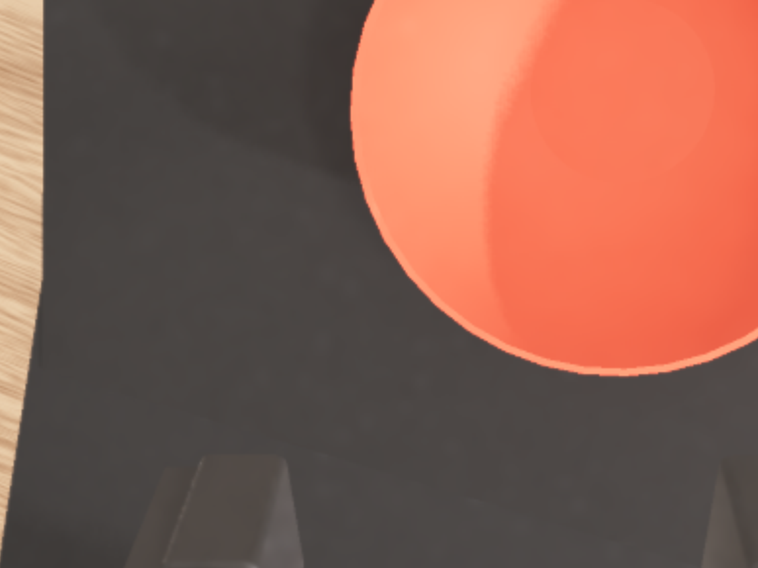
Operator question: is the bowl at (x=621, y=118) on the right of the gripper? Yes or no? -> yes
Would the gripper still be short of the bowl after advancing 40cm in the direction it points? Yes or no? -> no
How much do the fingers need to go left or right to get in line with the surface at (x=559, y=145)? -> right: 2.3cm
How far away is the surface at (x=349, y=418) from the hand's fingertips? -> about 38.4cm
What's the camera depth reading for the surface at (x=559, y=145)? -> about 40.6cm
